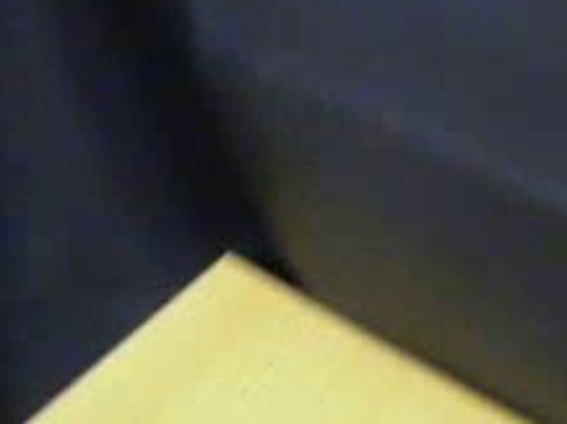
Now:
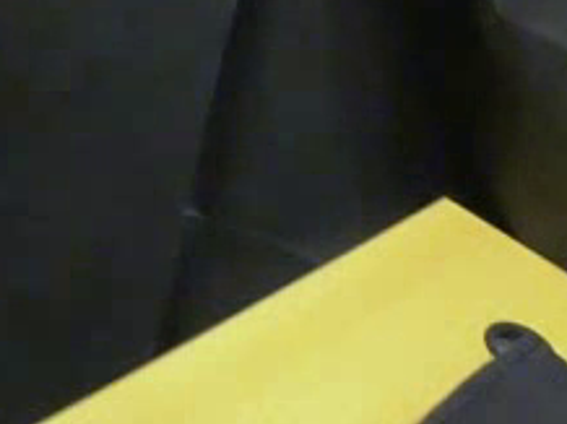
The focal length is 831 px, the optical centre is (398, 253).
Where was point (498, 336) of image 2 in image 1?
out of view
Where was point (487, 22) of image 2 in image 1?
[212, 47]
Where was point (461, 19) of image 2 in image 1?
[187, 42]
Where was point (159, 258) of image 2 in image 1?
out of view
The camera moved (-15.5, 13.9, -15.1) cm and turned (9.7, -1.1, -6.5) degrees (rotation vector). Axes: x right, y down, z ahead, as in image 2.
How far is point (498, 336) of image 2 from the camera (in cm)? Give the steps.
Same point in image 1: out of view, so can't triangulate
Estimated depth ≈ 56.7 cm
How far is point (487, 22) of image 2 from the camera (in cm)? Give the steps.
Same point in image 1: (212, 47)
Lens distortion: too large to triangulate
Estimated depth ≈ 62.3 cm
